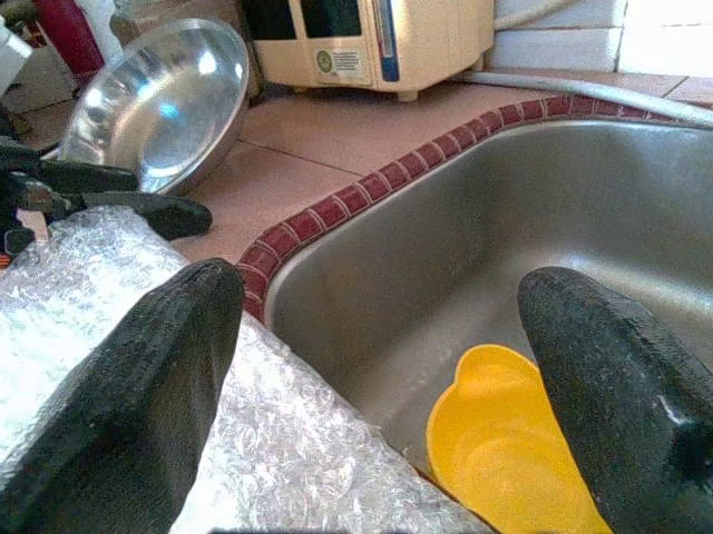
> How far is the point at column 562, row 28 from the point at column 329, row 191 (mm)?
292 millimeters
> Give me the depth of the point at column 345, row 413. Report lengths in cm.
11.0 centimeters
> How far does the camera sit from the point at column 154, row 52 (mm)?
360 millimeters
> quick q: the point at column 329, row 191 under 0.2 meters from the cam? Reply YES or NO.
NO
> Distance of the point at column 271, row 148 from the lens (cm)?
38.4 centimeters
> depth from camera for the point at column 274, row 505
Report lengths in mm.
94 millimeters
